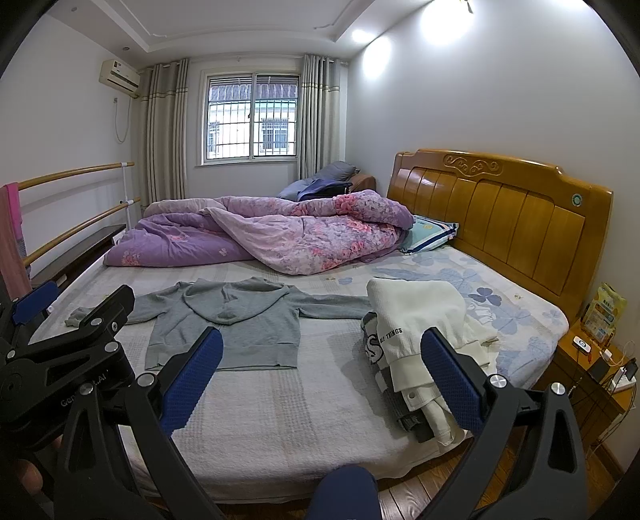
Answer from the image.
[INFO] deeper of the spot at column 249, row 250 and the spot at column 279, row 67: The spot at column 279, row 67.
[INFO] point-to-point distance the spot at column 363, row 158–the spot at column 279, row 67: 1.87 meters.
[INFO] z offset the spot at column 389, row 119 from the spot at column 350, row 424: 1.71 meters.
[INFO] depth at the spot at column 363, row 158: 2.82 meters.
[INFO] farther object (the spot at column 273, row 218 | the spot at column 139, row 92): The spot at column 139, row 92.
